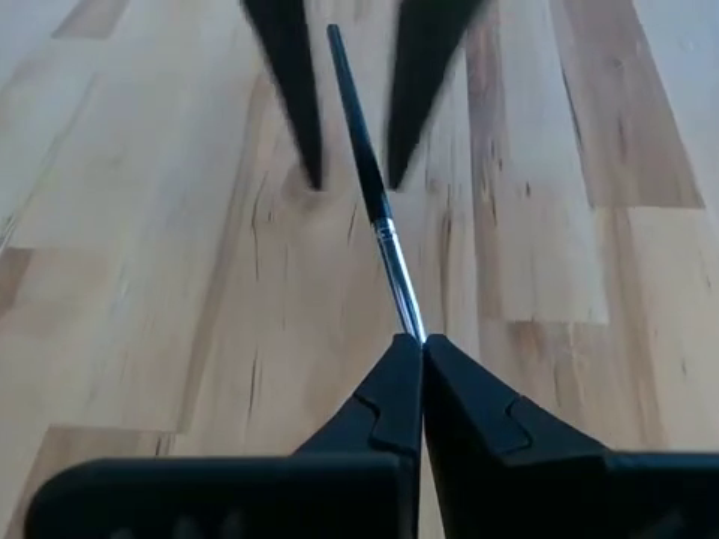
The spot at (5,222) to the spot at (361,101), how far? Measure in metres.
Somewhere around 0.153 m.

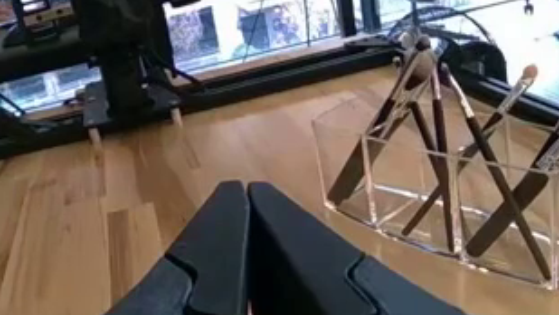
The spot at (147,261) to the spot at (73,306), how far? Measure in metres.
Somewhere around 0.067 m.

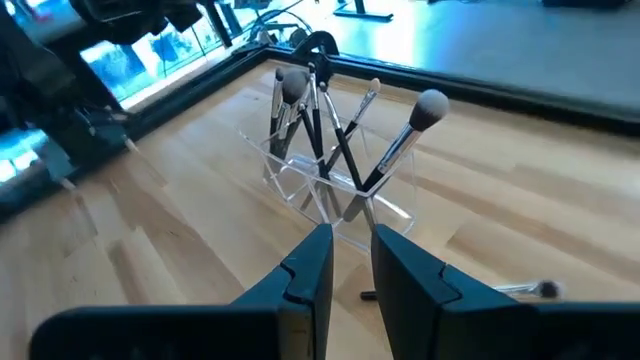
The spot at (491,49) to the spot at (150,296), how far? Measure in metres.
Somewhere around 2.333 m.

